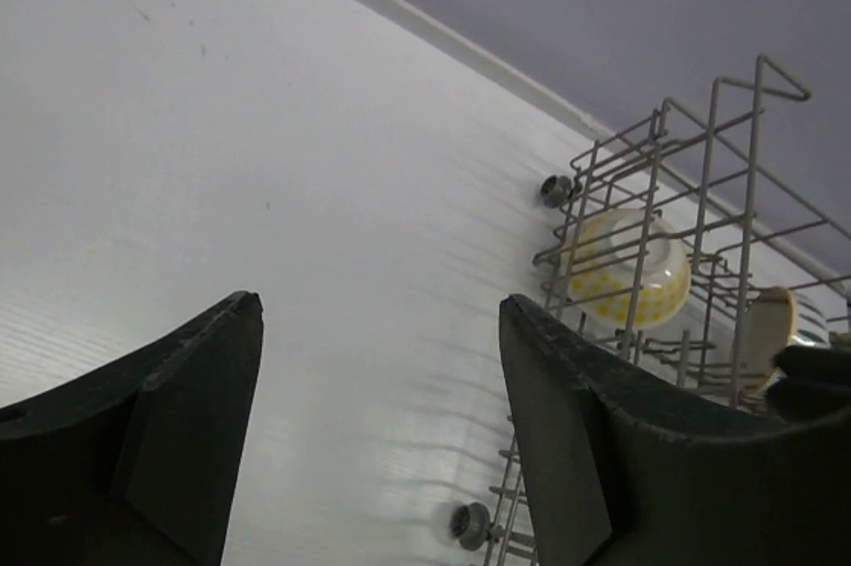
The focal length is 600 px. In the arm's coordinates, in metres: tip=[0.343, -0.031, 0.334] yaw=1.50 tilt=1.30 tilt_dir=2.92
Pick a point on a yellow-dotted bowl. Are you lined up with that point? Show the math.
Yellow-dotted bowl: at (600, 271)
Spot straight below the gripper: (185, 412)
Error right in the image ≈ 0.313 m
Error up in the image ≈ 0.119 m
Image right, in the arm's axes = (cos(yaw), sin(yaw)) = (cos(1.50), sin(1.50)) = (0.071, 0.997)
Image up, in the arm's axes = (-sin(yaw), cos(yaw)) = (-0.997, 0.071)
Move = error right × image right + error up × image up = 0.313 × (0.071, 0.997) + 0.119 × (-0.997, 0.071) = (-0.096, 0.321) m
Goal = tip + move = (0.343, -0.031) + (-0.096, 0.321) = (0.247, 0.290) m
Length of the move = √((-0.096)² + 0.321²) = 0.335 m
Lined up (within 0.02 m)? 0.335 ≥ 0.02, so no
